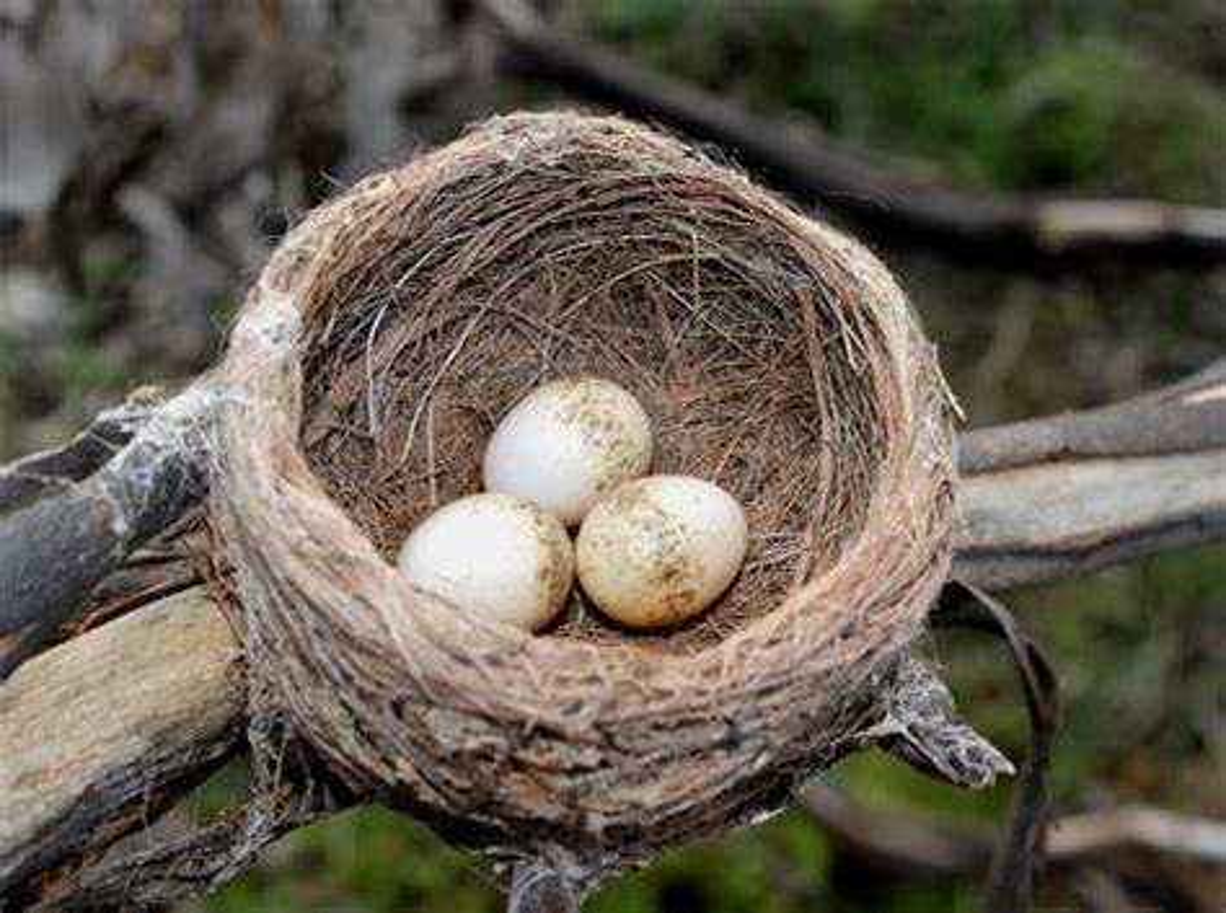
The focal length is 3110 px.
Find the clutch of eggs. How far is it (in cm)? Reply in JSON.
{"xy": [593, 490], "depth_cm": 37.6}
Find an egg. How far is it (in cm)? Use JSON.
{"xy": [570, 446], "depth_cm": 36.7}
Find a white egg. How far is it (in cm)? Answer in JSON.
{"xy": [492, 559], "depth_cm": 34.7}
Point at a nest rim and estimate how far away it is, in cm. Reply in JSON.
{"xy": [557, 668], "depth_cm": 29.2}
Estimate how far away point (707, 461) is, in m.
0.387
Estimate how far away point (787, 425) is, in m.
0.376
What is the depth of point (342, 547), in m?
0.297
